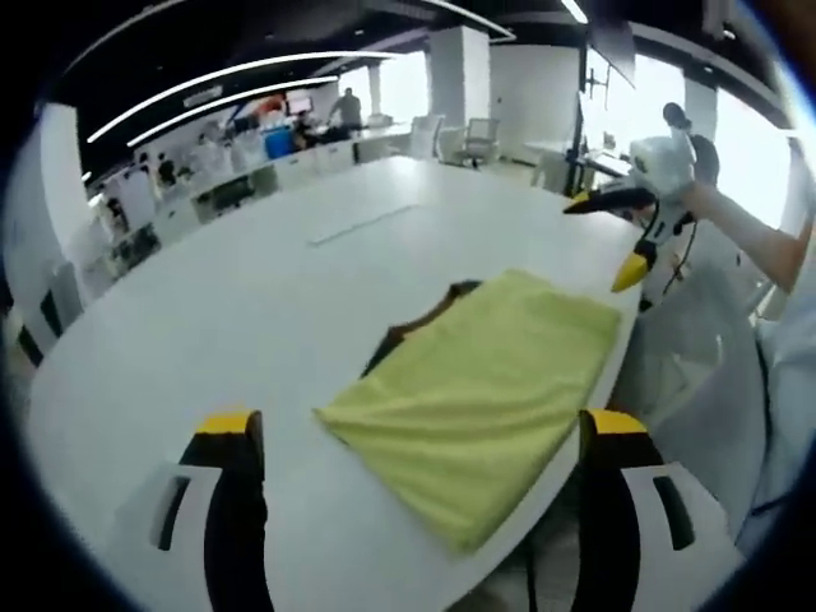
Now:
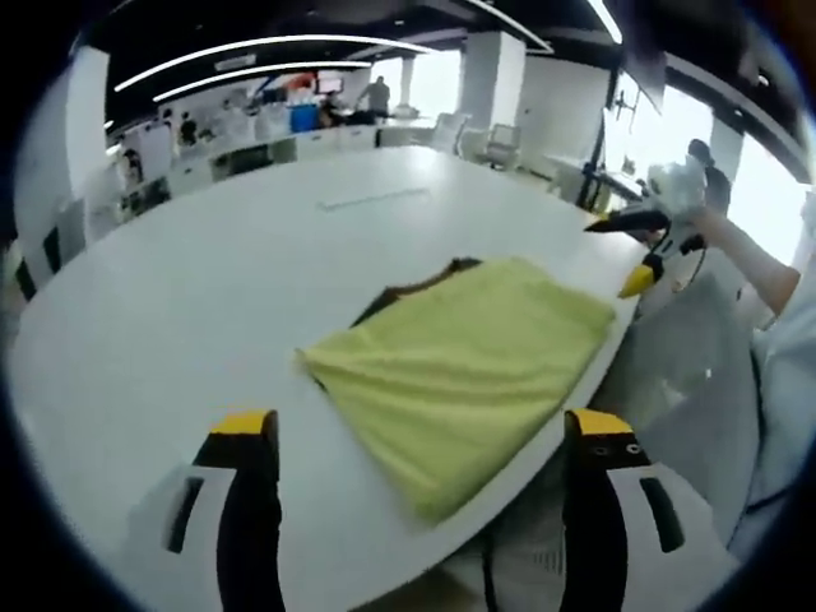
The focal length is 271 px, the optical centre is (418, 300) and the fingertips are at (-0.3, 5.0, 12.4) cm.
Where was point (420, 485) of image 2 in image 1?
[454, 524]
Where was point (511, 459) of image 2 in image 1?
[533, 484]
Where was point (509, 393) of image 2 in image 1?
[525, 420]
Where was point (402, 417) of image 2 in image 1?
[426, 462]
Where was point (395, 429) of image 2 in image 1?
[422, 474]
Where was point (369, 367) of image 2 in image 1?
[387, 418]
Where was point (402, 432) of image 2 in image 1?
[429, 477]
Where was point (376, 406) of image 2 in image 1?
[400, 455]
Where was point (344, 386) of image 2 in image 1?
[367, 441]
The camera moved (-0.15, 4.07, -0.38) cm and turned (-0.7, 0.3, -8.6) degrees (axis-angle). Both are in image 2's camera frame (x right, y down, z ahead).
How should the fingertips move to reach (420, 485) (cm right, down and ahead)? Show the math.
Match in image 1: (454, 524)
Lens distortion: too large to triangulate
Estimated depth ≈ 16.8 cm
Right of the camera ≈ 0.2 cm
Down from the camera ≈ 13.9 cm
Offset = (right, down, depth) - fingertips = (0.2, 13.9, 16.8) - (-0.3, 5.0, 12.4) = (0.5, 8.9, 4.4) cm
Between the fingers? no
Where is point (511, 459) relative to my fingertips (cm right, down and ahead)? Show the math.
Match in image 1: (533, 484)
Lens distortion: too large to triangulate
Estimated depth ≈ 18.9 cm
Right of the camera ≈ 7.8 cm
Down from the camera ≈ 13.4 cm
Offset = (right, down, depth) - fingertips = (7.8, 13.4, 18.9) - (-0.3, 5.0, 12.4) = (8.1, 8.4, 6.5) cm
Between the fingers? no
